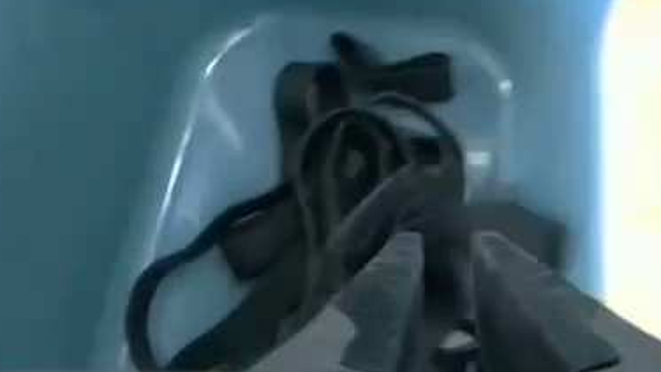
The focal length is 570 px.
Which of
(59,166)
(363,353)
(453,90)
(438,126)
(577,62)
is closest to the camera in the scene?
(363,353)

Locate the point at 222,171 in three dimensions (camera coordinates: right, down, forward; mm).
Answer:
(-44, -6, 247)

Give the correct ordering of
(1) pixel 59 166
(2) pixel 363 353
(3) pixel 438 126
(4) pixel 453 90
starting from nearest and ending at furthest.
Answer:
(2) pixel 363 353, (1) pixel 59 166, (3) pixel 438 126, (4) pixel 453 90

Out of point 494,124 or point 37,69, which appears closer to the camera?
point 37,69

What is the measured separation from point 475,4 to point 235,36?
10.9cm

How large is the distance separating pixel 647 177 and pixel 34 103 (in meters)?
0.232

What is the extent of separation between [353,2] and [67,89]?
12.1cm

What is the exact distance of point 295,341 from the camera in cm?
6.7

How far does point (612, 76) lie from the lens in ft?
0.807

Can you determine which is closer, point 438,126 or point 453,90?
point 438,126

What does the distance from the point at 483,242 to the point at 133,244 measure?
173 mm

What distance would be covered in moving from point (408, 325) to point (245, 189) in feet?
0.586

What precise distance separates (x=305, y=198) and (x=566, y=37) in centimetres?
10.9

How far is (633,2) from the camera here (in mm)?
257

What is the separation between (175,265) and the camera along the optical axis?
8.92 inches

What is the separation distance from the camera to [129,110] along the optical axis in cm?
23.4

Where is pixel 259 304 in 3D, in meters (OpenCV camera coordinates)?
(-0.023, 0.040, 0.202)

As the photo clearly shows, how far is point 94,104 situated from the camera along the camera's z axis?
216mm

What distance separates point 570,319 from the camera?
6.8cm

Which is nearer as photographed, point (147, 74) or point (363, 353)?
point (363, 353)

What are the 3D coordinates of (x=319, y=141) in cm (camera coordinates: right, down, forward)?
(-0.3, -1.6, 21.2)

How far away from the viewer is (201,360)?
7.85 inches

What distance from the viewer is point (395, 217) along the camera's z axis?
201 mm
